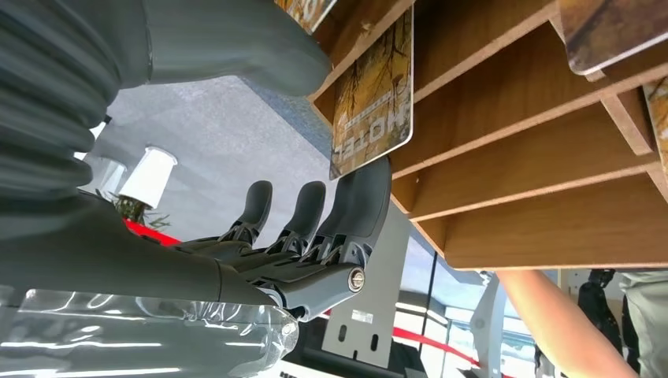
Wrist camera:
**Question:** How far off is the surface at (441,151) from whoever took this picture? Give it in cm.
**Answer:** 12.4

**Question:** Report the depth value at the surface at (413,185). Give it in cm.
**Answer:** 16.4

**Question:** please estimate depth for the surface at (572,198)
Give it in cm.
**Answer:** 12.8

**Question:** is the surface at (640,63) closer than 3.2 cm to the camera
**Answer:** No

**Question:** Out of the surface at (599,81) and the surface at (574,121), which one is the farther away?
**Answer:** surface at (574,121)

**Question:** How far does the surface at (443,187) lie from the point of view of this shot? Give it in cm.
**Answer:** 14.8

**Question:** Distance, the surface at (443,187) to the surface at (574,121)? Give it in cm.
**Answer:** 5.3

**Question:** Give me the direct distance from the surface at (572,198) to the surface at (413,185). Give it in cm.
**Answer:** 6.3

